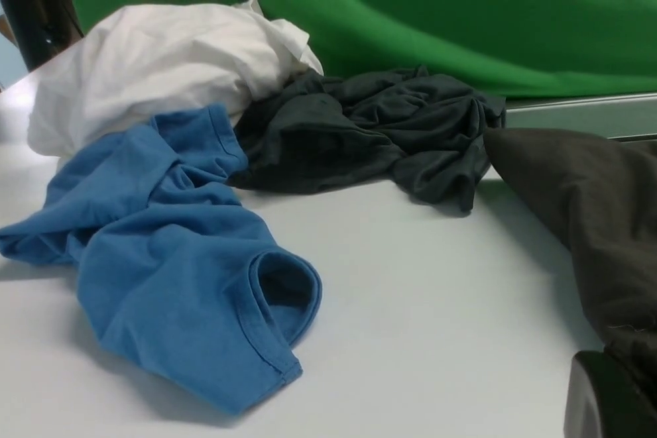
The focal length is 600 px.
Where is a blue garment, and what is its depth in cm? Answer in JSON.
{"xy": [172, 266], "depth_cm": 34.5}
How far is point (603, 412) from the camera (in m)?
0.094
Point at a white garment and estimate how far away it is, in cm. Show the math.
Location: (160, 63)
Endpoints: (35, 98), (302, 29)
Apparent size = sqrt((302 - 35)^2 + (98 - 29)^2) = 276 px
Actual size ≈ 23.6 cm
Depth = focal length * actual size / apparent size = 600 * 23.6 / 276 = 51.3 cm
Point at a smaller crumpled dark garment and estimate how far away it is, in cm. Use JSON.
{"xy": [372, 139], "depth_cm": 50.6}
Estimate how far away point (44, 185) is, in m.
0.561
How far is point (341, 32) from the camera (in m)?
0.592
